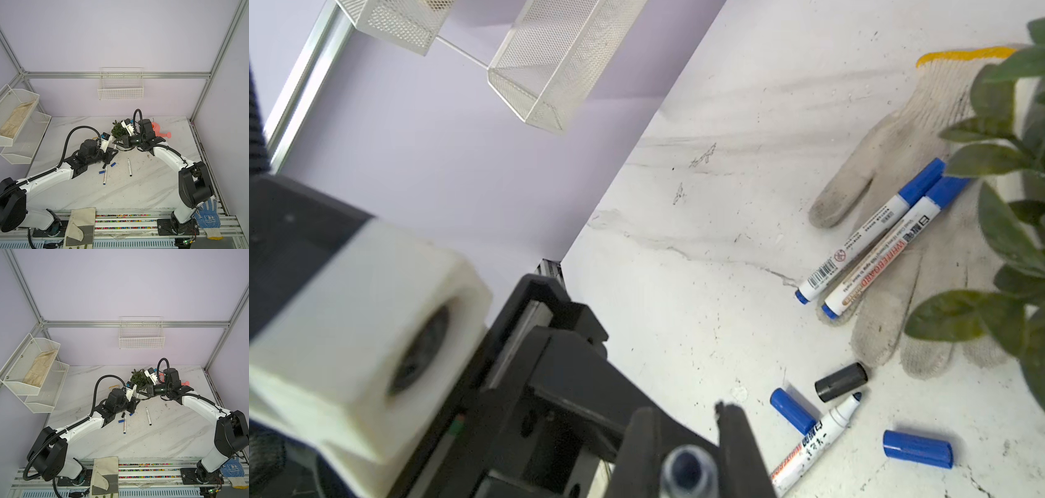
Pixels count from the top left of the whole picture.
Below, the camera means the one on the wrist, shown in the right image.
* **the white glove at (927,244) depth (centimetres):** 26.5
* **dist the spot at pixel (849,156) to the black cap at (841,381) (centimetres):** 16.8
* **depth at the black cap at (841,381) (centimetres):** 28.4
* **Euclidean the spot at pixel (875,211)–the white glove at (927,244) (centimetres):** 4.6
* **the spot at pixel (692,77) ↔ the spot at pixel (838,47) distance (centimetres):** 24.2
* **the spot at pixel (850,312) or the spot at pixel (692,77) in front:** spot at pixel (850,312)
